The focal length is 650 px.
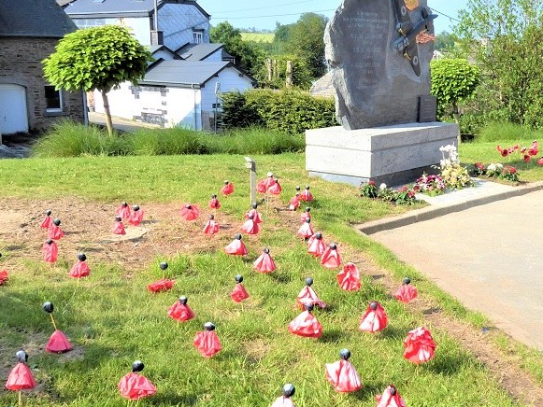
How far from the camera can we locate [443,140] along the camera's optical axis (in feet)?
35.9

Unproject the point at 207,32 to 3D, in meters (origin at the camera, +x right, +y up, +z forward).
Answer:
(-4.94, 13.30, 51.92)

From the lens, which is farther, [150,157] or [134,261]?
[150,157]

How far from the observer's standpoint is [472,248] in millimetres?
7104

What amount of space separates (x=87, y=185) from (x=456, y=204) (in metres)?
5.08

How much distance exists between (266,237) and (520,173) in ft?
22.5

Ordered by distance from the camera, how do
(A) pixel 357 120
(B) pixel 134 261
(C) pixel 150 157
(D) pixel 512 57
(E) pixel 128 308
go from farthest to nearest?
(D) pixel 512 57 > (C) pixel 150 157 > (A) pixel 357 120 > (B) pixel 134 261 > (E) pixel 128 308

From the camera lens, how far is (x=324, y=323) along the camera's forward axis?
4697 mm

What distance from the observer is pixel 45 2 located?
28997mm

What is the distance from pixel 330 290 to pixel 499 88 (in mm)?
18851

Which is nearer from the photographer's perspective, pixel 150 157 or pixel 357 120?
pixel 357 120

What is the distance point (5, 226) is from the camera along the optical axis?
6.95m

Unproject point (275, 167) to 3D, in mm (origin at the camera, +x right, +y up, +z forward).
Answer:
(73, 607, 11151)

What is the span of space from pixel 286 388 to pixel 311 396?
2.41ft

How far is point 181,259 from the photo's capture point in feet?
19.3

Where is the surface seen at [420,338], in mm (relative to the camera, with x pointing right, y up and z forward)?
(911, -828, 3884)

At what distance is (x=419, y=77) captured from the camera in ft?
35.9

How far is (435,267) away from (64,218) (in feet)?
13.2

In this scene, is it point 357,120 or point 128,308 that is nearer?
point 128,308

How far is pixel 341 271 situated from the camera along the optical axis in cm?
557

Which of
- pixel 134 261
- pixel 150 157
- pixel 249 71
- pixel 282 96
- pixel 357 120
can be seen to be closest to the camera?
pixel 134 261

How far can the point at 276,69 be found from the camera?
46.4 m

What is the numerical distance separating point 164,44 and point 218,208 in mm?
41226
